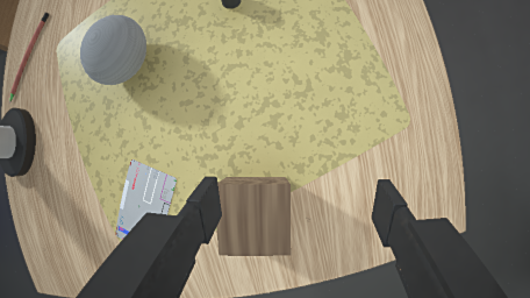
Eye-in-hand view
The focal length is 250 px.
From the current fingertip position, the cube located at <255, 217> is reached by moving 0.029 m left, 0.035 m down and 0.034 m forward.
The arm brings its fingertips to the pen located at <28, 55> by translating the gripper 0.369 m left, 0.132 m up and 0.100 m forward.
Relative to where the gripper currently aims, the ball located at <113, 49> lies 0.147 m left and 0.092 m up.
The end-effector-frame vertical offset from the gripper line to the card located at <143, 196> comes out to 0.045 m down.
Along the tool axis, the ball located at <113, 49> sits beyond the tool tip by 0.057 m.
For the jaws to reach the point at <22, 219>, they need to travel 0.377 m left, 0.083 m down and 0.028 m forward.
To bring the tool in line with the card located at <143, 196>, nudge it left.
